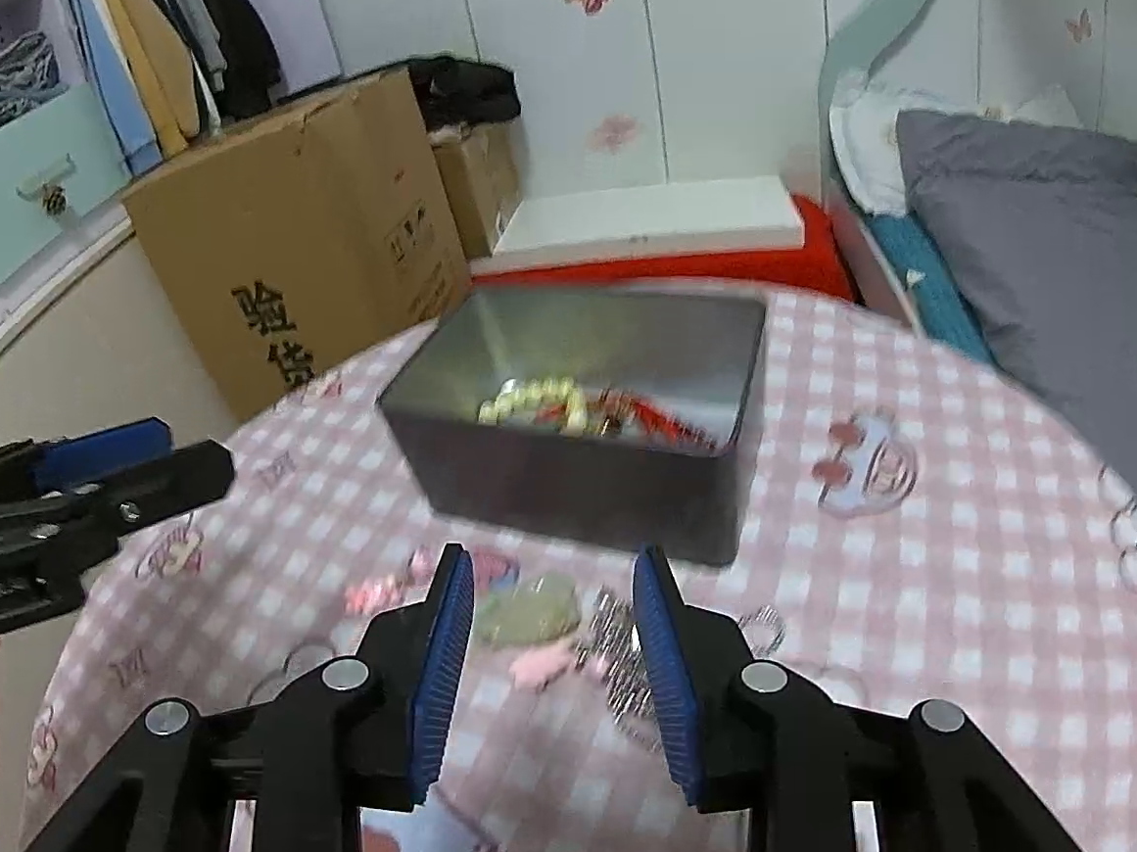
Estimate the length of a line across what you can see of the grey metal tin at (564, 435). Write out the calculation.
Physical size: about 11.4 cm
Opposite edges: (548, 537), (590, 286)
Apparent size = sqrt((590 - 548)^2 + (537 - 286)^2) = 254 px
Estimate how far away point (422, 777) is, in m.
0.065
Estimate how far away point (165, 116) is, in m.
0.867
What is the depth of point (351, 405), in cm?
35.5
